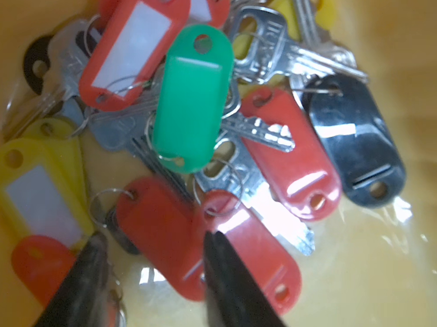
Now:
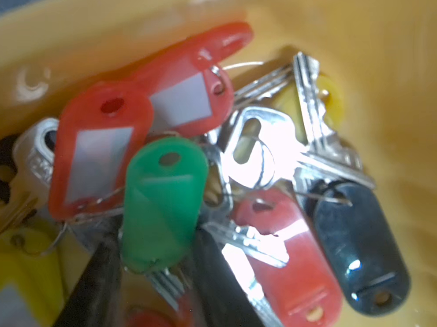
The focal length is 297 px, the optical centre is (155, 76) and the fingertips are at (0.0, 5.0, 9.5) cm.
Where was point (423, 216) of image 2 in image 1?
[415, 103]
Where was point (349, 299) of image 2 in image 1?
[347, 190]
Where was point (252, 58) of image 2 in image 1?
out of view
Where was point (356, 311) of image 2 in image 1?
[354, 202]
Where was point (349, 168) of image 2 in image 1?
[342, 63]
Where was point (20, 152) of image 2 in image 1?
[53, 49]
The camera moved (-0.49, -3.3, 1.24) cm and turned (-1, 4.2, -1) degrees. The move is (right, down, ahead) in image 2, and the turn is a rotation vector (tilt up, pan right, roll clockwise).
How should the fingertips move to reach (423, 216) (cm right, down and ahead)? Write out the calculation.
Same point in image 1: (415, 103)
Lens distortion: small
Without the rotation = (415, 103) rotated by (1, -4.2, 1) degrees = (378, 100)
Shift in y = 100 - 216 = -116 px
Pixels from centre = 100 - 76 = 24 px
Depth = (focal length * move down - pixels from centre * move ahead) / shift = (297 * (-3.3) - 24 * 1.24) / (-116) = (-980.1 - 29.76) / (-116) = -1009.86 / (-116) = 8.7 cm
Right of the camera ~ 7.9 cm
Down from the camera ~ 3.9 cm
From the fingertips = (right, down, depth) - fingertips = (7.9, 3.9, 8.7) - (0.0, 5.0, 9.5) = (7.9, -1.1, -0.8) cm
If I closed now, would that point be between the fingertips? no
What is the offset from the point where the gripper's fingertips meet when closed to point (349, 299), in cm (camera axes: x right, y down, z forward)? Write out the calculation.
Same point in image 1: (347, 190)
Lens distortion: small
Without the rotation = (347, 190) rotated by (1, -4.2, 1) degrees = (315, 182)
Shift in y = 182 - 299 = -117 px
Pixels from centre = 182 - 76 = 106 px
Depth = (focal length * move down - pixels from centre * move ahead) / shift = (297 * (-3.3) - 106 * 1.24) / (-117) = (-980.1 - 131.44) / (-117) = -1111.54 / (-117) = 9.5 cm
Right of the camera ~ 6.3 cm
Down from the camera ~ 6.7 cm
From the fingertips = (right, down, depth) - fingertips = (6.3, 6.7, 9.5) - (0.0, 5.0, 9.5) = (6.3, 1.7, 0.0) cm
If I closed now, would that point be between the fingertips? no
